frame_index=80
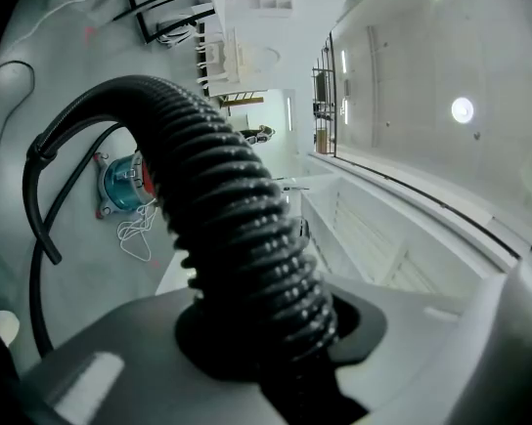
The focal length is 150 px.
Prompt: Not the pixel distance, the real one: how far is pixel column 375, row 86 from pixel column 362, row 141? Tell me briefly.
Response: Roughly 256 cm.

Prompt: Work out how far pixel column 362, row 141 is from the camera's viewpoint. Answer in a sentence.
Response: It's roughly 569 cm from the lens.

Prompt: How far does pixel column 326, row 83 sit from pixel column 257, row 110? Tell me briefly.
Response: About 258 cm apart.

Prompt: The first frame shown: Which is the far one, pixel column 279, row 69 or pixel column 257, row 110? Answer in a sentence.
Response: The farther one is pixel column 257, row 110.

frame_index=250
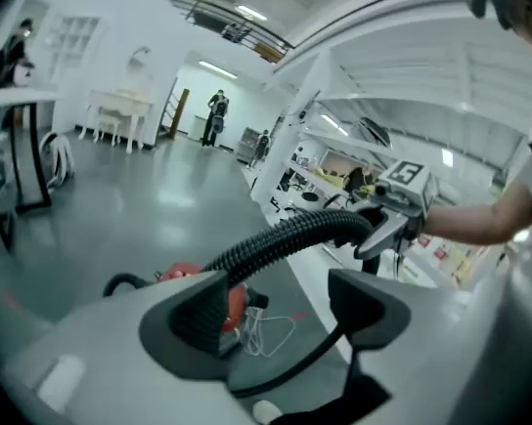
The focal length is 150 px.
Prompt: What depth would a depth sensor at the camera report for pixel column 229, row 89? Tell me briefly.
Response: Approximately 377 cm.

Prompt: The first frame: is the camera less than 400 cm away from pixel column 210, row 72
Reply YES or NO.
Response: YES

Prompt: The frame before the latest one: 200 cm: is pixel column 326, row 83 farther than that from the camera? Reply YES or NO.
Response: YES

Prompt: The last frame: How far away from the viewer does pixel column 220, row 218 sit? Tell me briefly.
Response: 148 cm or so.

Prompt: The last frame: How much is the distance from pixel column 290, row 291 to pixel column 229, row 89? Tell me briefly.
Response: Roughly 547 cm.

